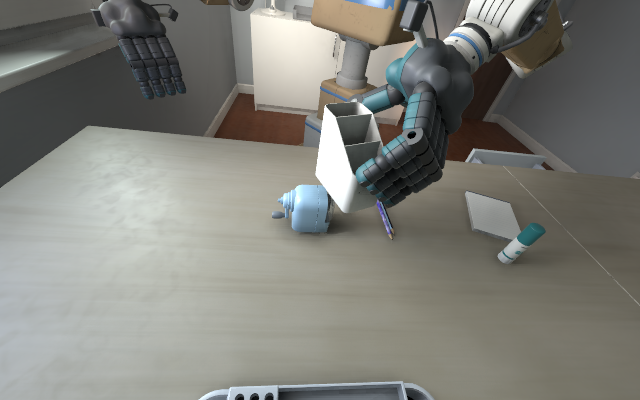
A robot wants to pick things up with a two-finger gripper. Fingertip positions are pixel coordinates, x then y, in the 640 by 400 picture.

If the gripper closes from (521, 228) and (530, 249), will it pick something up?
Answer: Yes

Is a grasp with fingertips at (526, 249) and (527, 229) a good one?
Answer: Yes

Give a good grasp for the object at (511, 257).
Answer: [[513, 230], [540, 248]]

